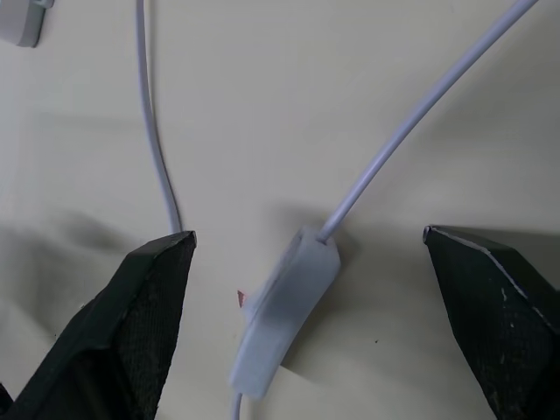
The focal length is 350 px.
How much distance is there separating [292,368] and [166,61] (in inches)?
6.32

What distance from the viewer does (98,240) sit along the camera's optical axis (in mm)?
213

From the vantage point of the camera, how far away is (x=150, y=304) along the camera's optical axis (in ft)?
0.230

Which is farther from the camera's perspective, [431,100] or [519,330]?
[431,100]

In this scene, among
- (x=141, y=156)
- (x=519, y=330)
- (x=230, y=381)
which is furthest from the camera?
(x=141, y=156)

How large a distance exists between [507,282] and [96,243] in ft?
0.709

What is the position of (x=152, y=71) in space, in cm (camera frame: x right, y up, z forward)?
(-6.7, 7.5, 18.6)

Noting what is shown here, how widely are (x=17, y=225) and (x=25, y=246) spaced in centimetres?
2.2

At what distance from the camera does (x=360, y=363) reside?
0.116m

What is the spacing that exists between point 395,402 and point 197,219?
10.9 centimetres

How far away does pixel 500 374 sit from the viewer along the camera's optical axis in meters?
0.068

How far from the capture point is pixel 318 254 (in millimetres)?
103

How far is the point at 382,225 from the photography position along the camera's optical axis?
4.39 inches

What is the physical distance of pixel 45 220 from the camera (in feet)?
0.822

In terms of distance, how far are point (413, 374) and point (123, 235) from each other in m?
0.164

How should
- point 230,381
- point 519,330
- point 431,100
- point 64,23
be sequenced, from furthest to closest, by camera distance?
point 64,23, point 230,381, point 431,100, point 519,330

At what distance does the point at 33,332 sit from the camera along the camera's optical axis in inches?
10.15

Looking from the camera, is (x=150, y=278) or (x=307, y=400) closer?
(x=150, y=278)

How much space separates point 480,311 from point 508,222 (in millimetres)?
35

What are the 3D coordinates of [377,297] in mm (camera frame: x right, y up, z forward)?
(34, -29, 113)

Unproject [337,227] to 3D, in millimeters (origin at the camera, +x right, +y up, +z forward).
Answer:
(20, -6, 112)

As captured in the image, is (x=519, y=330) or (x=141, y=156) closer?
(x=519, y=330)

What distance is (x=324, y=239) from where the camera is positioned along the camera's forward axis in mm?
109
